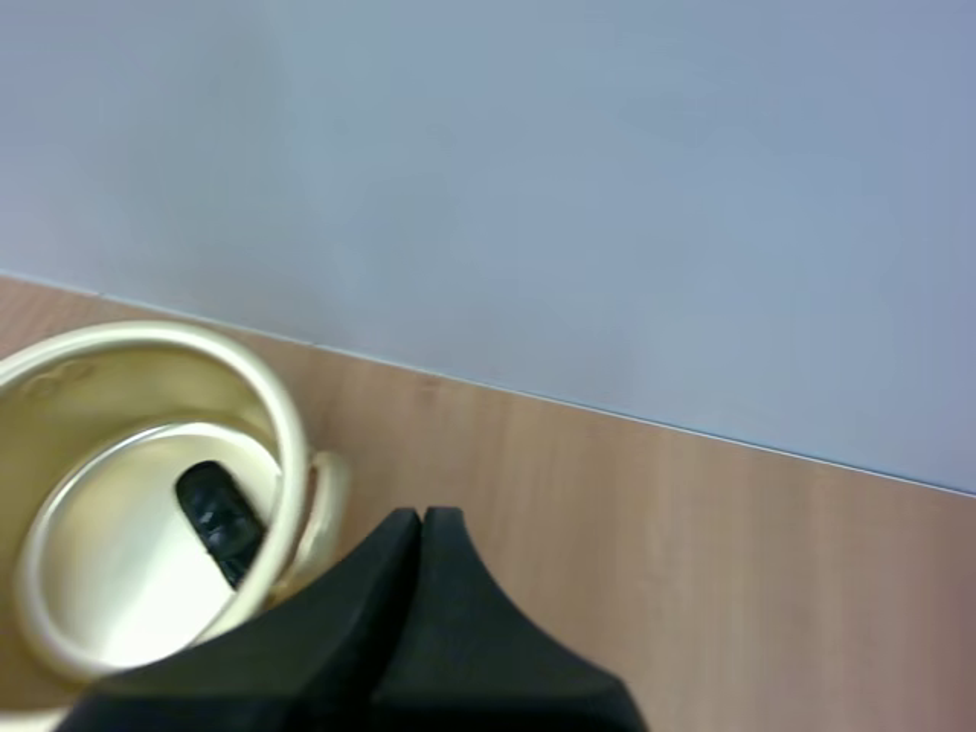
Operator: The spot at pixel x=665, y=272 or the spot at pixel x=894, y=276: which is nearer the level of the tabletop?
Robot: spot at pixel x=665, y=272
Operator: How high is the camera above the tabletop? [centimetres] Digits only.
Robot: 30
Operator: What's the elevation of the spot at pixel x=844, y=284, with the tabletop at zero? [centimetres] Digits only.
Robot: 14
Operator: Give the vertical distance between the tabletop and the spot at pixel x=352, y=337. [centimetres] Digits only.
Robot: 2
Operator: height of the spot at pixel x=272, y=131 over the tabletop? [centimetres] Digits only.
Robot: 16
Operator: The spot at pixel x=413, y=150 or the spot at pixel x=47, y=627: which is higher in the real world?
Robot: spot at pixel x=413, y=150
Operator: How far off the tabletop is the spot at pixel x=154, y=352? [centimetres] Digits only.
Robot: 8
